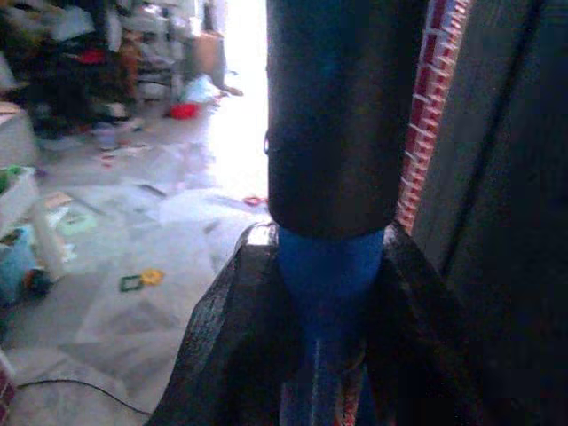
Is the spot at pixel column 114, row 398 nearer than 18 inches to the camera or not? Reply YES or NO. NO
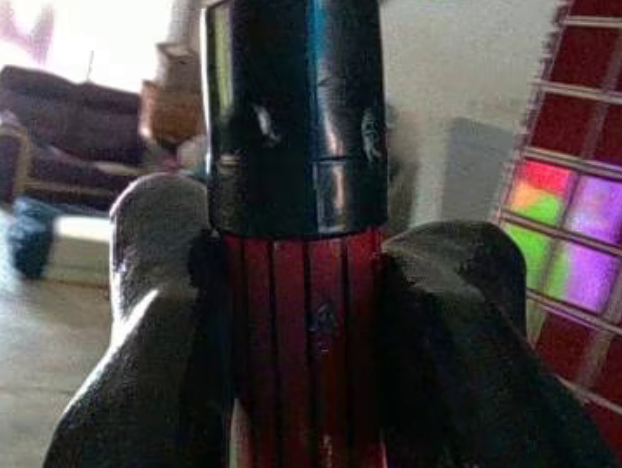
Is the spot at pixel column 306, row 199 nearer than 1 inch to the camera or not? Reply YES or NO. NO
